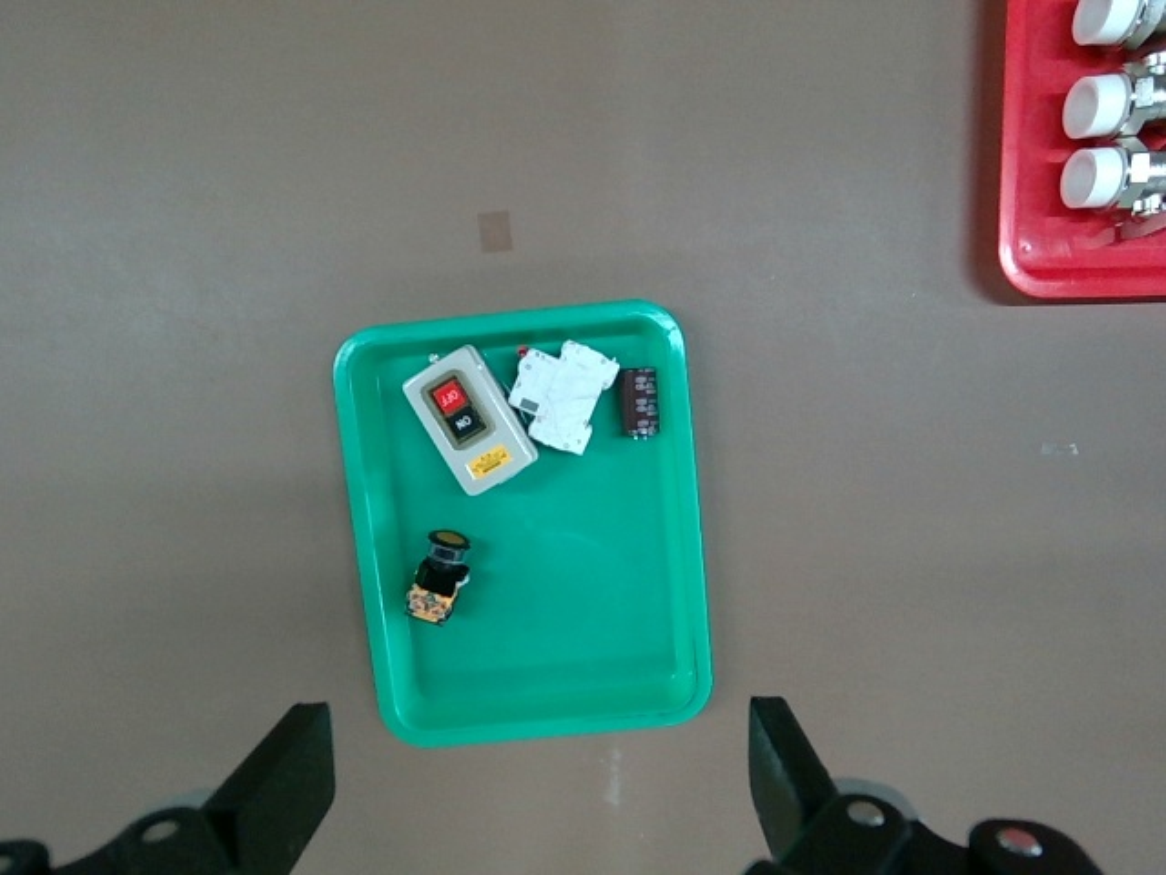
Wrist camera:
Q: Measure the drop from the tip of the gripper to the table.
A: The tips are 39.6 centimeters up.
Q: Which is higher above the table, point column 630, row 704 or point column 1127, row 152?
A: It's point column 1127, row 152.
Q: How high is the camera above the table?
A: It's 55.1 centimeters up.
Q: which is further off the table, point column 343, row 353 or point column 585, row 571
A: It's point column 343, row 353.
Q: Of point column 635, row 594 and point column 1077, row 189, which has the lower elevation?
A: It's point column 635, row 594.
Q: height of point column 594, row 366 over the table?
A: Its height is 3.4 centimeters.
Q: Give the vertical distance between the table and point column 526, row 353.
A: Its height is 3.1 centimeters.
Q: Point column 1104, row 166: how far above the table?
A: Its height is 3.9 centimeters.
